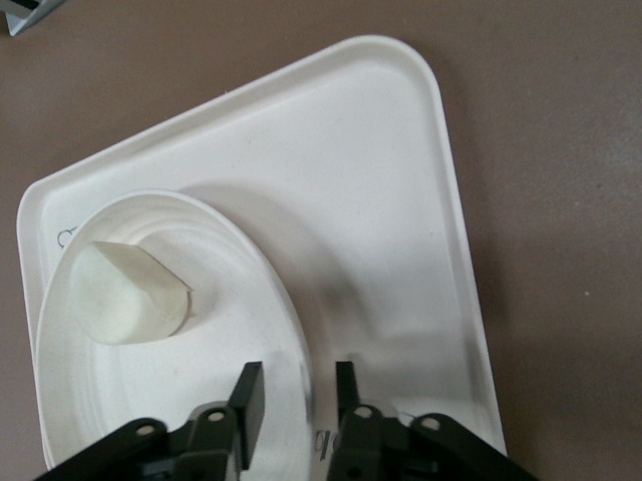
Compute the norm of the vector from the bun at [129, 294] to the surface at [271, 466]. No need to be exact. 0.11 m.
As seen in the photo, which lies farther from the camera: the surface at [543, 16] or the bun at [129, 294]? The bun at [129, 294].
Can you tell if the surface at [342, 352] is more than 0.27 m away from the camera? No.
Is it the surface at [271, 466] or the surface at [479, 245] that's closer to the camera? The surface at [479, 245].
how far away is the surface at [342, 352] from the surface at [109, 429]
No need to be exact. 0.17 m.
